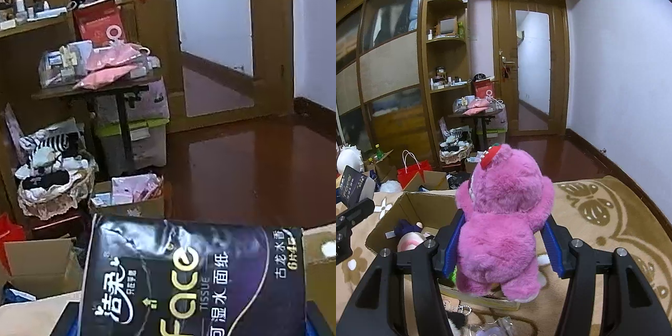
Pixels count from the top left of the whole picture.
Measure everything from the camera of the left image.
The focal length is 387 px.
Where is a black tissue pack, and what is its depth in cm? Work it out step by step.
Pixel: (194, 299)
Endpoints: (83, 293), (305, 309)
Size in the image = √((305 - 83)² + (309 - 293)²) = 223 px
True size ≈ 6.1 cm
Depth = focal length × true size / size in the image = 387 × 6.1 / 223 = 10.6 cm
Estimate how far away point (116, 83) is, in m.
1.046
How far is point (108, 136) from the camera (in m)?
1.467
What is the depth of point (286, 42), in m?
1.936
